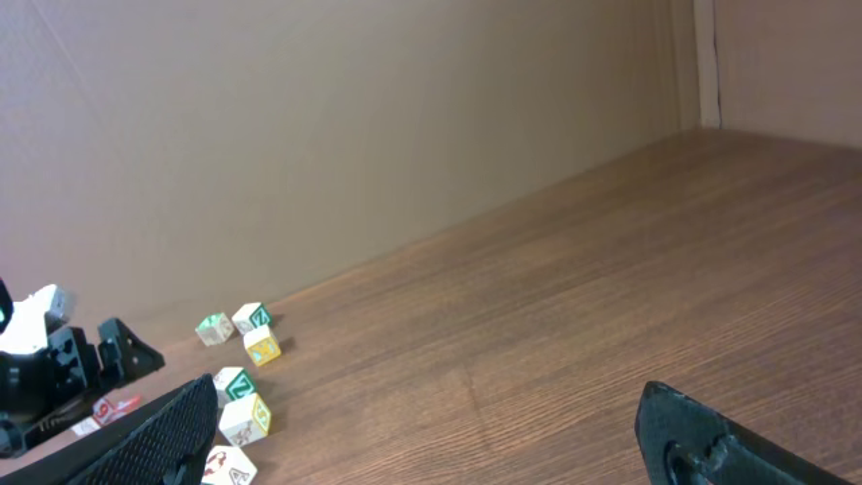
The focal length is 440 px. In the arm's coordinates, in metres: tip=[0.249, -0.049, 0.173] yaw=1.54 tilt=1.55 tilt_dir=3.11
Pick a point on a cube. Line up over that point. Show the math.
Cube: pixel (247, 416)
Where the gripper would land: below the picture
Gap right in the picture ≈ -0.218 m
Gap up in the picture ≈ 0.199 m
Picture right, in the arm's axes = (cos(yaw), sin(yaw)) = (cos(1.54), sin(1.54)) = (0.031, 1.000)
Picture up, in the arm's axes = (-sin(yaw), cos(yaw)) = (-1.000, 0.031)
Move = gap right · picture right + gap up · picture up = -0.218 · (0.031, 1.000) + 0.199 · (-1.000, 0.031) = (-0.206, -0.212) m
Goal = tip + move = (0.249, -0.049) + (-0.206, -0.212) = (0.043, -0.261) m
Distance to move = √((-0.206)² + (-0.212)²) = 0.296 m
Lined up already (within 0.02 m)? 0.296 ≥ 0.02, so no
